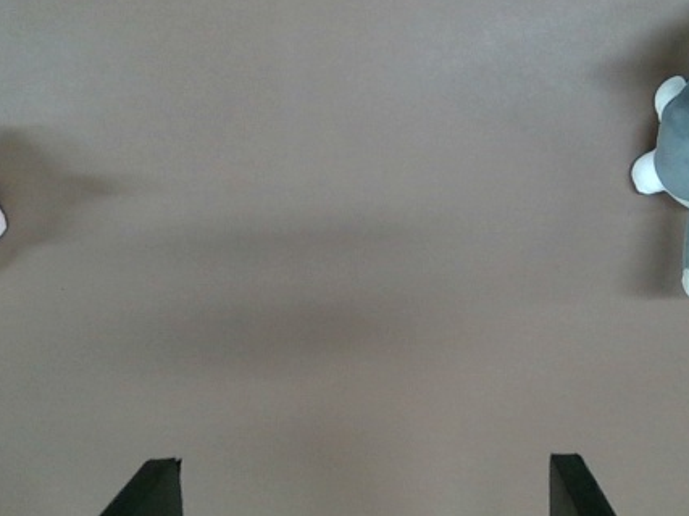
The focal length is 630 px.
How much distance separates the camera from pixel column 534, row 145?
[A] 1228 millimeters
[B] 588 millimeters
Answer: B
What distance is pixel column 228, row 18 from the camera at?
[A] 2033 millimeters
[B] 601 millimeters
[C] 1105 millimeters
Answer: B
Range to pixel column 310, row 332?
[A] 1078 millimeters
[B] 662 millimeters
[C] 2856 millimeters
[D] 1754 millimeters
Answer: B
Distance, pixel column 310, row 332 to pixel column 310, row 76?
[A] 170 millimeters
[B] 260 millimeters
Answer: B
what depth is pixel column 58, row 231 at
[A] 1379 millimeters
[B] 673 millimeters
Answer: B
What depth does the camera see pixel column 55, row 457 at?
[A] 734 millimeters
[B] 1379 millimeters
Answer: A
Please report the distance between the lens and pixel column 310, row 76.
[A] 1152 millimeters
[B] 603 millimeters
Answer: B
